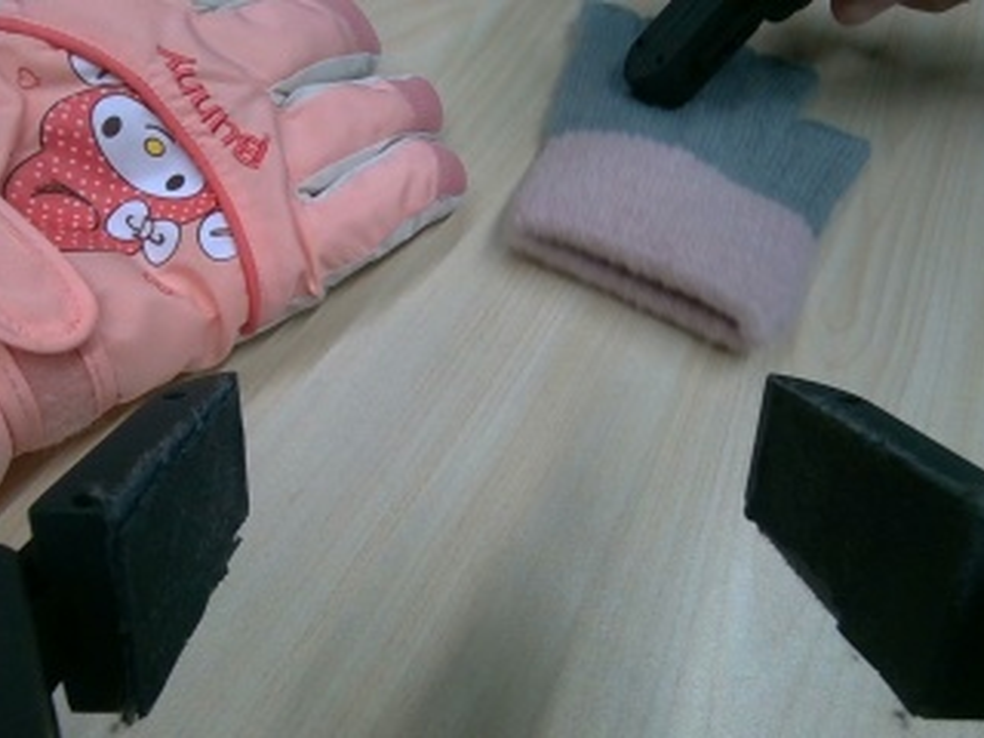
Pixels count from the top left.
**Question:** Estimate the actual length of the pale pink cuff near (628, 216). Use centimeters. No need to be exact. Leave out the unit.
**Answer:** 9

